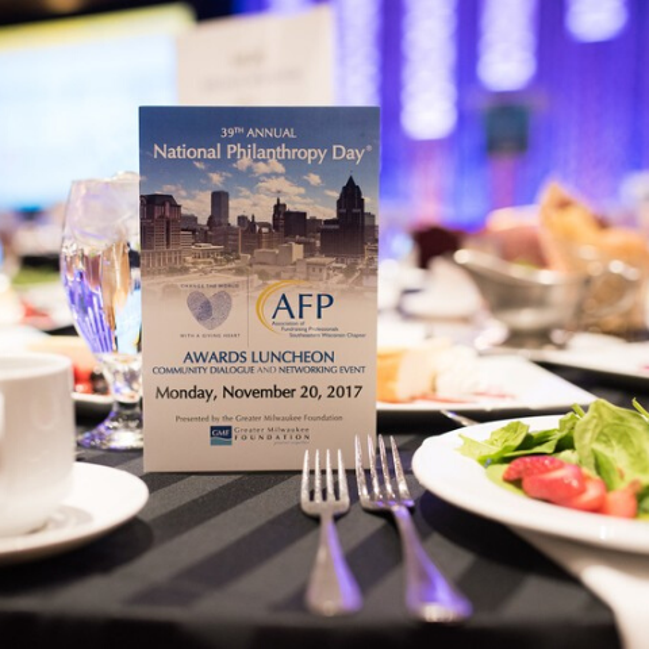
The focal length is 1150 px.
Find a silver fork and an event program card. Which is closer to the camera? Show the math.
Silver fork: at (415, 557), depth ≈ 51.6 cm
Event program card: at (257, 285), depth ≈ 69.4 cm
Comparison: 51.6 < 69.4
Closer to the camera: silver fork
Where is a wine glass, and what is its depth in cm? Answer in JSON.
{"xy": [107, 295], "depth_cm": 77.5}
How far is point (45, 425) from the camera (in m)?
0.56
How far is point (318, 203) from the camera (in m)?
0.69
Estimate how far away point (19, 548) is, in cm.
53.5
